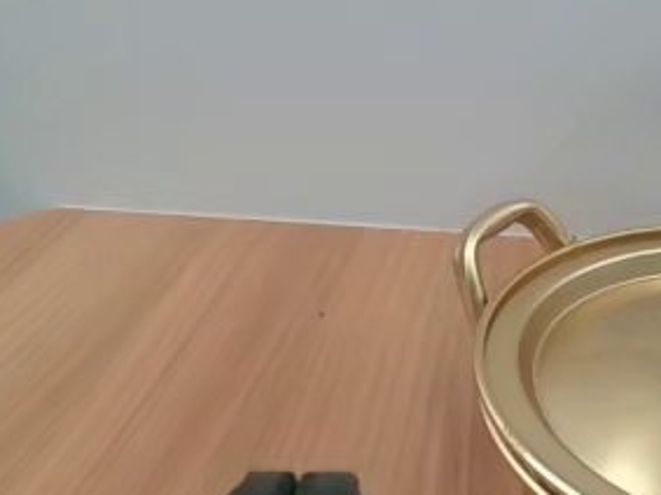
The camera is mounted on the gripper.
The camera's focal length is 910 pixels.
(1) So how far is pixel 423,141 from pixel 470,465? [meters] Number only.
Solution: 0.200
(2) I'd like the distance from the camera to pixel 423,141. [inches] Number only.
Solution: 18.8
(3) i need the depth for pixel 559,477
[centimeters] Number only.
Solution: 22.4
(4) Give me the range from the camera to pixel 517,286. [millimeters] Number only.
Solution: 296
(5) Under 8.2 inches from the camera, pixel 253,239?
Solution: nope
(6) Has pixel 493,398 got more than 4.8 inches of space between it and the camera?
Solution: yep
